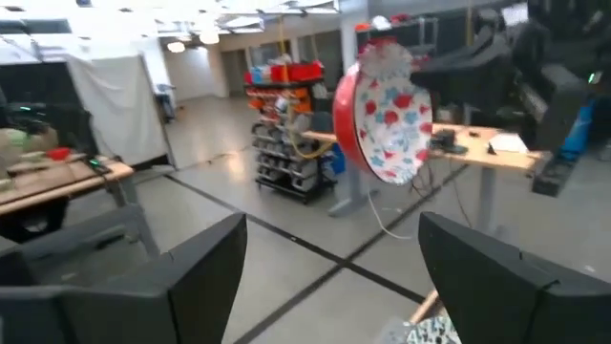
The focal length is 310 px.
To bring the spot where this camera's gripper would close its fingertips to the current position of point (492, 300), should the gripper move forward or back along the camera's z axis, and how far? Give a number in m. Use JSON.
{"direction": "back", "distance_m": 0.038}

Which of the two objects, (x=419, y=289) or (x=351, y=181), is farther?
(x=351, y=181)

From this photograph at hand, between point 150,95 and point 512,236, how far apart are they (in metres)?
4.793

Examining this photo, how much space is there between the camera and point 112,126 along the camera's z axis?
424.1 centimetres

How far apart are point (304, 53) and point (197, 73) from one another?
2.082 metres

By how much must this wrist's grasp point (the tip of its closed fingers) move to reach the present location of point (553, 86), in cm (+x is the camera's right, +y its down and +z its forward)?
(15.9, -8.0, 10.1)

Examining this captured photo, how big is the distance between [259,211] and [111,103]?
2723 millimetres

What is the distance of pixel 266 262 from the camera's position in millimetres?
2409

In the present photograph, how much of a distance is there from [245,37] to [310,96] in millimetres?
3791

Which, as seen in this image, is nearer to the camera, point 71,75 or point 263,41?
point 71,75

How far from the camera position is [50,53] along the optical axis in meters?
3.610

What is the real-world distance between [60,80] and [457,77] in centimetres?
468.7

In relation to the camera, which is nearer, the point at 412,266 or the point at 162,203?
the point at 412,266

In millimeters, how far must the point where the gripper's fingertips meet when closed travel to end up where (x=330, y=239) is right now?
2575

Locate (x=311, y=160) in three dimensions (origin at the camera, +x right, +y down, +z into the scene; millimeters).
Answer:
(41, -159, 3270)

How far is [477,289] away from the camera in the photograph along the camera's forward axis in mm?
77

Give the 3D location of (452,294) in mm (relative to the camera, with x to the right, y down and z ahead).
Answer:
(41, 34, 87)

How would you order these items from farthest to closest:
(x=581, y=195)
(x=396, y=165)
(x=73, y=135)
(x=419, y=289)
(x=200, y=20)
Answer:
(x=200, y=20), (x=581, y=195), (x=73, y=135), (x=419, y=289), (x=396, y=165)

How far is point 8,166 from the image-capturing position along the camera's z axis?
2.101m

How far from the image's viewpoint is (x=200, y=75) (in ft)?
19.344

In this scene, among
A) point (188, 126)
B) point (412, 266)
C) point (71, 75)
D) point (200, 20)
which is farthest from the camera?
point (188, 126)

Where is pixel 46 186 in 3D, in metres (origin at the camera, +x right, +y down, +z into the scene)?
(-1.706, 0.076, 1.994)

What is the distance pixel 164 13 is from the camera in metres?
5.246

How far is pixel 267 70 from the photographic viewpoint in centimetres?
299.5

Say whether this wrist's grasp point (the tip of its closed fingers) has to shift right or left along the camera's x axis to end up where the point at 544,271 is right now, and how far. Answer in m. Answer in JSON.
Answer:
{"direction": "right", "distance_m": 0.040}

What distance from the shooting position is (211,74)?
601.2 cm

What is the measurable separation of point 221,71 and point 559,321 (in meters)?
6.617
